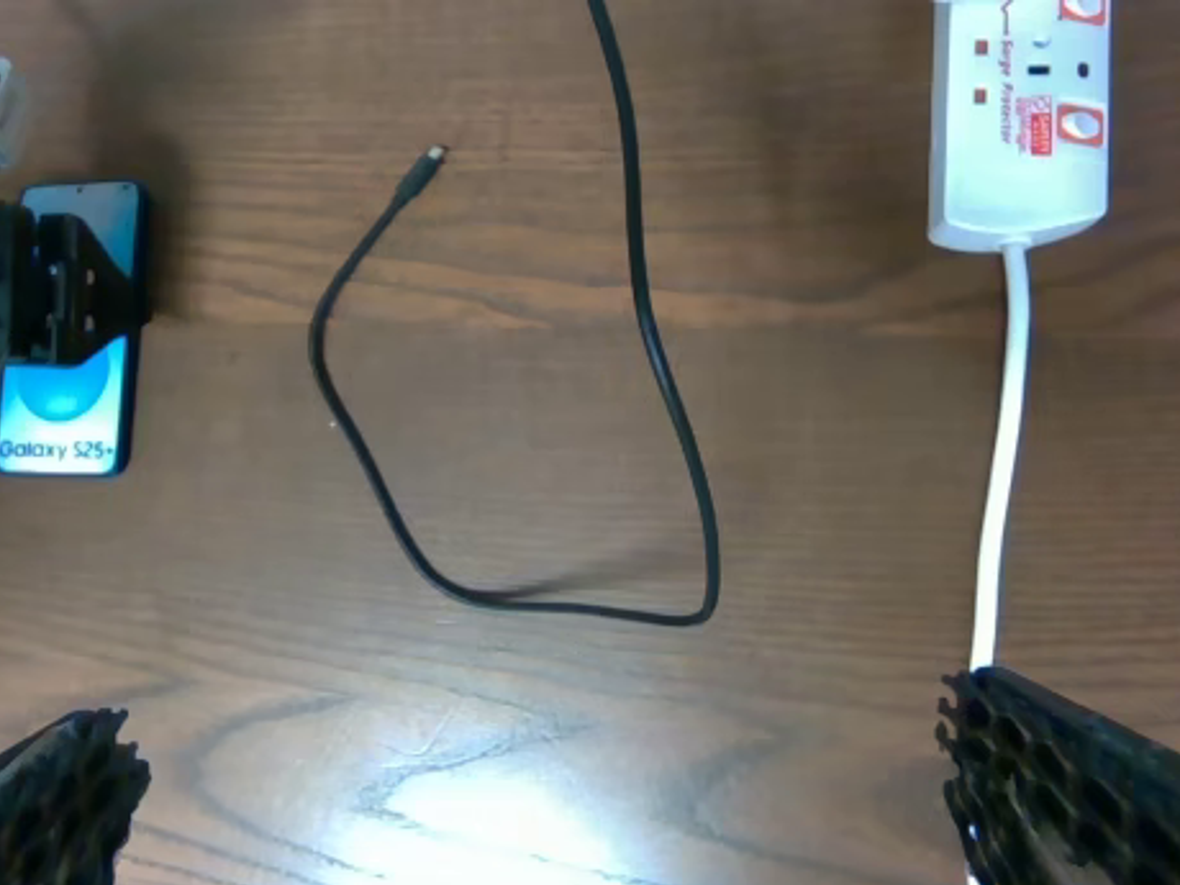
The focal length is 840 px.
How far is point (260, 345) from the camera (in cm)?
41.9
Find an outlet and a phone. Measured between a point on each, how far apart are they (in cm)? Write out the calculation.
Outlet: at (1022, 50), depth ≈ 34.6 cm
Phone: at (65, 406), depth ≈ 42.1 cm
Difference in the image plane ≈ 46.4 cm
Depth difference = 42.1 - 34.6 = 7.5 cm
Distance = √(difference in the image plane² + depth difference²) = √(46.4² + 7.5²) = 47.0 cm
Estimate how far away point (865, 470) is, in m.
0.36
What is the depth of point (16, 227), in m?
0.34
